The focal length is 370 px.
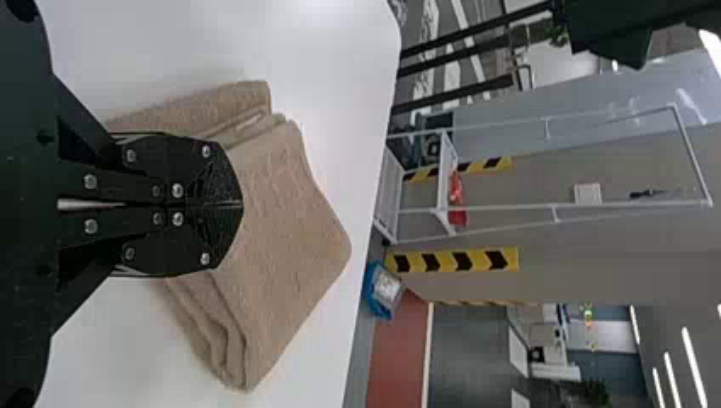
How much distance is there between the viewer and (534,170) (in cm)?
214.5

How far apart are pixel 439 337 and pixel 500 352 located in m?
2.584

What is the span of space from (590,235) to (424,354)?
1.538 meters

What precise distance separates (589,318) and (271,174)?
42.375 ft

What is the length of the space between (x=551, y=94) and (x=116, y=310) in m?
2.571

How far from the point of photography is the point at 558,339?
7500 mm

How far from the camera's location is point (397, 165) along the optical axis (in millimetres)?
2510

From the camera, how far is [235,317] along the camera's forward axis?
0.272 metres

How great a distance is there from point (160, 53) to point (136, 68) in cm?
2.7

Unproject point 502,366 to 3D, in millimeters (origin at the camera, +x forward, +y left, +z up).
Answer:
(5150, -1914, -2302)

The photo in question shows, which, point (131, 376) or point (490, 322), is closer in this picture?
point (131, 376)

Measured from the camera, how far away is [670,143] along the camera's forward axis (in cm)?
185.6

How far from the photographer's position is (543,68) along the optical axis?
7500 millimetres

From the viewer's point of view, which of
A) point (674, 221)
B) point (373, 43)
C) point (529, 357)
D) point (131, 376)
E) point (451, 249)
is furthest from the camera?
point (529, 357)

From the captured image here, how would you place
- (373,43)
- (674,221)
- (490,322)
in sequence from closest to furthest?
(373,43) < (674,221) < (490,322)

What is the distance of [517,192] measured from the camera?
2.128 meters

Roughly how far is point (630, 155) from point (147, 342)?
90.74 inches

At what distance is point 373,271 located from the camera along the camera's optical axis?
2075 millimetres

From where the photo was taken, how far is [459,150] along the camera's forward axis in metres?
2.431

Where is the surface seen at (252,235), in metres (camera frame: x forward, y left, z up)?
(0.294, 0.090, -0.026)

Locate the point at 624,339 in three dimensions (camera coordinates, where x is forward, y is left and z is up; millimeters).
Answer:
(10291, -7285, -3851)

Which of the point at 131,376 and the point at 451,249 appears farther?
the point at 451,249
